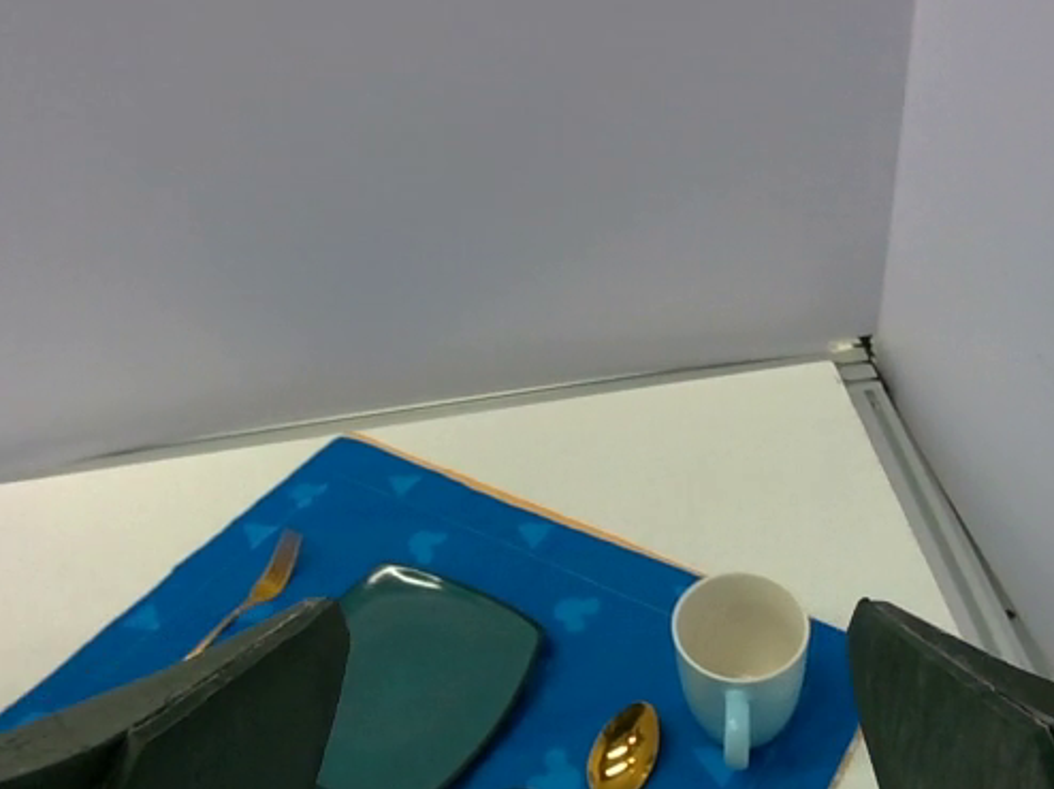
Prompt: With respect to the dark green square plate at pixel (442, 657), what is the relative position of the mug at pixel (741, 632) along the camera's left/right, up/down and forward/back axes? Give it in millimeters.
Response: Right by 209 mm / up by 30 mm / back by 67 mm

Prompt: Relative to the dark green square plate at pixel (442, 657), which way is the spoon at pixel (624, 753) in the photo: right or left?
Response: Right

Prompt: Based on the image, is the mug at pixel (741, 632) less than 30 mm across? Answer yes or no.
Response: No

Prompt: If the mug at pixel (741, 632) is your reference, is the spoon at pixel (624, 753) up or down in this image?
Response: Down

